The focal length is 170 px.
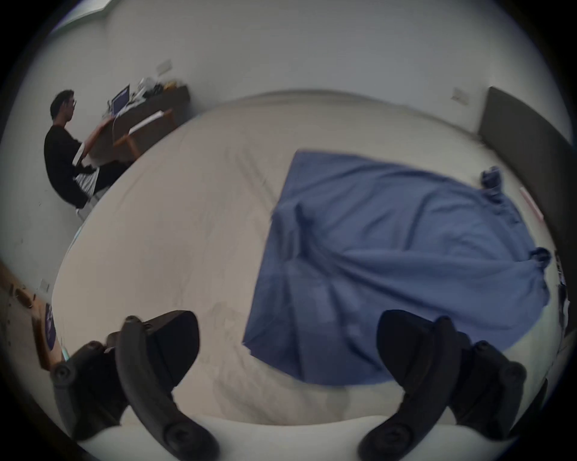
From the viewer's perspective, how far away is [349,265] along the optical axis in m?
0.17

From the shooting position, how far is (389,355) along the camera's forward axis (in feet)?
0.20

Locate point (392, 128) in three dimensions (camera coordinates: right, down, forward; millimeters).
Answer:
(365, -364, 455)

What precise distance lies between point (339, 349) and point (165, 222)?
0.30 metres

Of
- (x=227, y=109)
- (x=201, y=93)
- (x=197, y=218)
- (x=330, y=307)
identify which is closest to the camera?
(x=330, y=307)

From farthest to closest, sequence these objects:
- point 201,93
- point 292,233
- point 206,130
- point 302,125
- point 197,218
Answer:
point 201,93
point 206,130
point 302,125
point 197,218
point 292,233

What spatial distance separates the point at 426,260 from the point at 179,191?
1.398 ft

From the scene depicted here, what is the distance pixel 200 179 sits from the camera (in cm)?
30.6

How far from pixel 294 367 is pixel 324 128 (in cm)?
53.3

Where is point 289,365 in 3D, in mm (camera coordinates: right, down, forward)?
(1, 118, 120)

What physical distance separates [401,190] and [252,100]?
101.3cm

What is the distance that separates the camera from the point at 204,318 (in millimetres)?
149

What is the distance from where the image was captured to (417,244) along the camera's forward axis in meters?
0.18

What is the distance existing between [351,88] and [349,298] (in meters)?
1.20

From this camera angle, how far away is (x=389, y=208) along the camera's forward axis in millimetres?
224

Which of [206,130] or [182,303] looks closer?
[182,303]

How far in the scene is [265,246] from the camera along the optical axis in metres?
0.20

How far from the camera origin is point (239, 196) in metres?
0.26

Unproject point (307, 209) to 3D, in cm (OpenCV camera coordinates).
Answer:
(2.5, -3.0, 23.1)

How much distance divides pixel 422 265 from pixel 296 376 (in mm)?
184

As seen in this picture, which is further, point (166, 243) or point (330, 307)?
point (166, 243)

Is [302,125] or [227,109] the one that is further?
[227,109]

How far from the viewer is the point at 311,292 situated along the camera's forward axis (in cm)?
16.0
